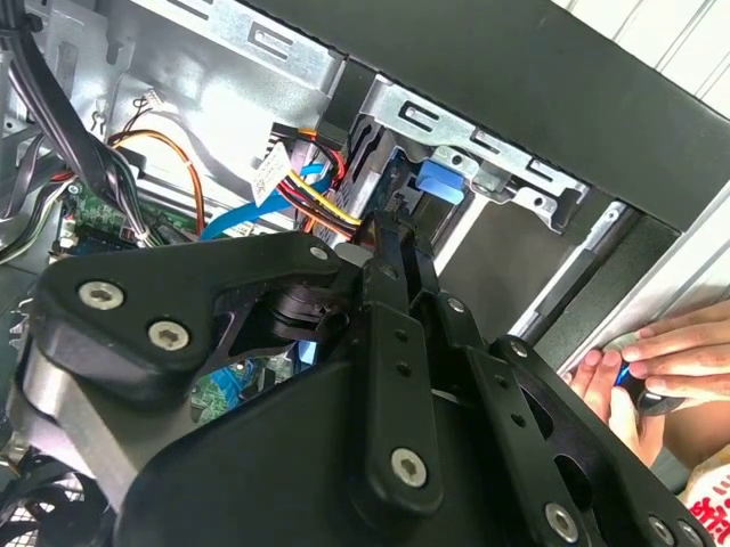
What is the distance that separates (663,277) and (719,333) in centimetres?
5.9

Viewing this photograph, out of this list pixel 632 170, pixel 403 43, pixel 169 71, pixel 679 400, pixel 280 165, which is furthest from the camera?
pixel 679 400

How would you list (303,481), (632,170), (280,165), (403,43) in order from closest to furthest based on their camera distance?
(303,481)
(403,43)
(632,170)
(280,165)

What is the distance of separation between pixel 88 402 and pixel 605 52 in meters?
0.149

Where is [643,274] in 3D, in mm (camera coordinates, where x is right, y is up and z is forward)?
(104, -1, 166)

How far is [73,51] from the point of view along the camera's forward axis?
21.4 centimetres

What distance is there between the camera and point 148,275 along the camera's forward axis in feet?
0.255

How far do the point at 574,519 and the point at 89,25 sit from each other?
0.862 feet

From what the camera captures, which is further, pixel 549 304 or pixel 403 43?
pixel 549 304

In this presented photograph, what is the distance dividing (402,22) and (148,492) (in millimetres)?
120

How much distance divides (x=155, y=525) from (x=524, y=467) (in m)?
0.053

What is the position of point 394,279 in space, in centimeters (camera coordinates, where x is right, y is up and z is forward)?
(0.8, -0.2, 11.9)

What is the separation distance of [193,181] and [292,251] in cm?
20.5

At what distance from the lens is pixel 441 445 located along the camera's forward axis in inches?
3.11

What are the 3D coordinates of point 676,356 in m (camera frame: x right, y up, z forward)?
(0.257, -0.069, 0.366)

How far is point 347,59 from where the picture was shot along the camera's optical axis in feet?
0.414

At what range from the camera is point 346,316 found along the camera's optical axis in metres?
0.112

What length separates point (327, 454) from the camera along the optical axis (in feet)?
0.222

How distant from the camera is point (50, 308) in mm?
64

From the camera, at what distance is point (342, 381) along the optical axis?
8.3 centimetres

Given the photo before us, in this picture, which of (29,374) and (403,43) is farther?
(403,43)

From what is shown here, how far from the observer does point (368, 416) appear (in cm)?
6.9

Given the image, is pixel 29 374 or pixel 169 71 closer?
pixel 29 374
